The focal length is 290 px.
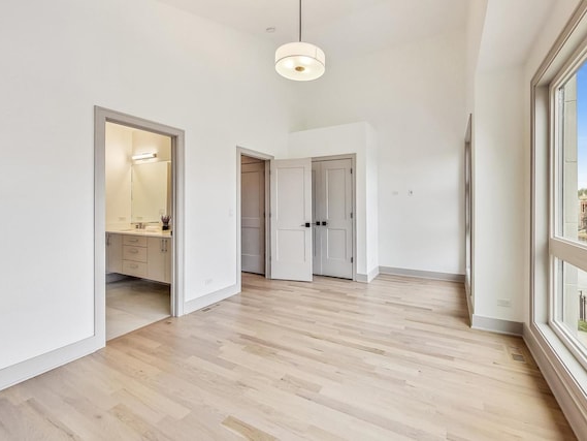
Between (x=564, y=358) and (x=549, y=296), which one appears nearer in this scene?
(x=564, y=358)

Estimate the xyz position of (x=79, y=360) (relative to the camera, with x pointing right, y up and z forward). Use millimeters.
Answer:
(-1816, -1198, 2544)

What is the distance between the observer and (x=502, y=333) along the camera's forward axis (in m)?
2.79

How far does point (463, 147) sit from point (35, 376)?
19.5 ft

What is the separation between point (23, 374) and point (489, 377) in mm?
3530

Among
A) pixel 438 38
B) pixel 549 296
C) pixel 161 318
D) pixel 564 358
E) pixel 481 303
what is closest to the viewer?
pixel 564 358

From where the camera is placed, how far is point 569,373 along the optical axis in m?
1.70

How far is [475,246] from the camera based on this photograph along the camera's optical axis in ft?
9.55

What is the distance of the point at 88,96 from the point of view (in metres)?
2.68

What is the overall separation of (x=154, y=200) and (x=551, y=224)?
550 centimetres

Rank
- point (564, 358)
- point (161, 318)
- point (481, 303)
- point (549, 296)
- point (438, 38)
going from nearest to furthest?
point (564, 358) → point (549, 296) → point (481, 303) → point (161, 318) → point (438, 38)

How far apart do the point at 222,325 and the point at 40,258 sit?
5.60 ft

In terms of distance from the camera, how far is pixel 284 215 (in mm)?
5175

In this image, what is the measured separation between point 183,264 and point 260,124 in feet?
8.59

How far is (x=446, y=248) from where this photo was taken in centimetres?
488

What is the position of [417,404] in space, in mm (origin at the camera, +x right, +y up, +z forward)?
(815, -1203, 1838)

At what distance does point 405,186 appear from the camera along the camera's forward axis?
5173 millimetres

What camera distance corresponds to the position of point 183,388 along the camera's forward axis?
2.09m

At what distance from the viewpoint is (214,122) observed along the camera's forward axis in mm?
3956

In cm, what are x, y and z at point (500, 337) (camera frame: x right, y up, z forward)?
(205, -115, 272)

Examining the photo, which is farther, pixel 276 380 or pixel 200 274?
pixel 200 274

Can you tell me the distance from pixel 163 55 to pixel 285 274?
11.9ft

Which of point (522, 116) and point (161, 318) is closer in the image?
point (522, 116)
